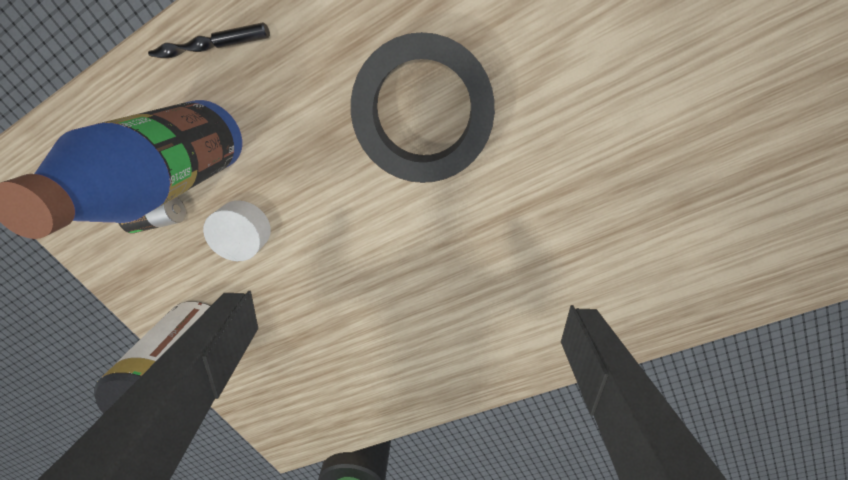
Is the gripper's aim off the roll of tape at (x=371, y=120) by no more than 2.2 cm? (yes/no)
No
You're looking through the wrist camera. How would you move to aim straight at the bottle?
Left 16.9 cm, up 1.3 cm
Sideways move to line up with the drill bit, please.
Left 15.8 cm
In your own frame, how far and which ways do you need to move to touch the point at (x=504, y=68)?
Right 6.3 cm, up 5.6 cm, forward 23.1 cm
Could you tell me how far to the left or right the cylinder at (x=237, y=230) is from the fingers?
Left 16.7 cm
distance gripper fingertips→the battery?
32.6 cm
